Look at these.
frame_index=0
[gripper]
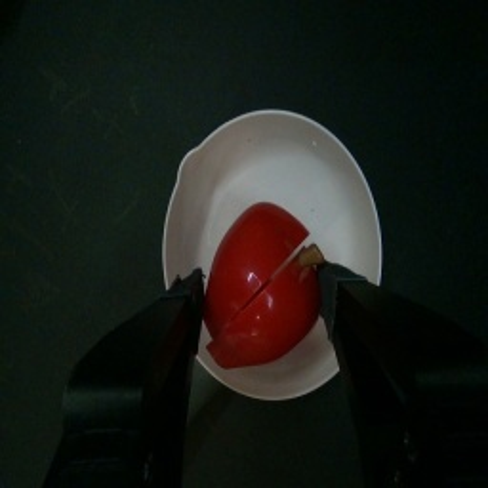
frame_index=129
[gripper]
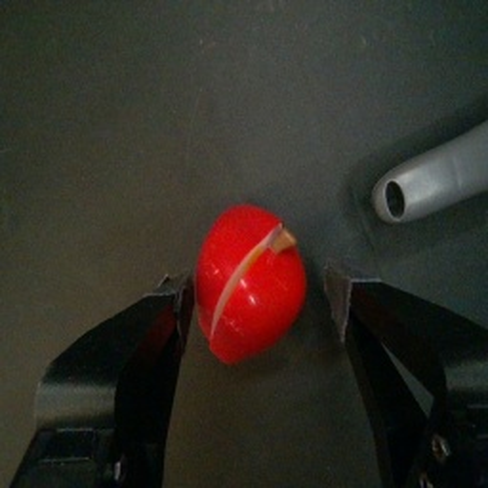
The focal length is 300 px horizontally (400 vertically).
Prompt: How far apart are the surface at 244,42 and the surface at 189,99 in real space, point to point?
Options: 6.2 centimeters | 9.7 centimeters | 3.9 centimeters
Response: 3.9 centimeters

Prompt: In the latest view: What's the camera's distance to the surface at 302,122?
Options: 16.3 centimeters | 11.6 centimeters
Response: 16.3 centimeters

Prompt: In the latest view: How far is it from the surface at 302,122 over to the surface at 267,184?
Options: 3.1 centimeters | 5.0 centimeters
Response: 3.1 centimeters

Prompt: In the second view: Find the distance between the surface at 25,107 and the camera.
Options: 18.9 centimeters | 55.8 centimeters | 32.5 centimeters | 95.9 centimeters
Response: 18.9 centimeters

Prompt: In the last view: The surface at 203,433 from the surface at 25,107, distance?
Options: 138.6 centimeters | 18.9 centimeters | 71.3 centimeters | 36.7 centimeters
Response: 18.9 centimeters

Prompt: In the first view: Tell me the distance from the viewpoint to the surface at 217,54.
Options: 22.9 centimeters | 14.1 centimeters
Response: 22.9 centimeters

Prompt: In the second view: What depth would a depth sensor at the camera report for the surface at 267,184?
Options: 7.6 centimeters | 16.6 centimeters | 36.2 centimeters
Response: 16.6 centimeters

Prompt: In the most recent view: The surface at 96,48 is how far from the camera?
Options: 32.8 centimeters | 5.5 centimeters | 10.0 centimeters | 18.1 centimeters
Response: 18.1 centimeters

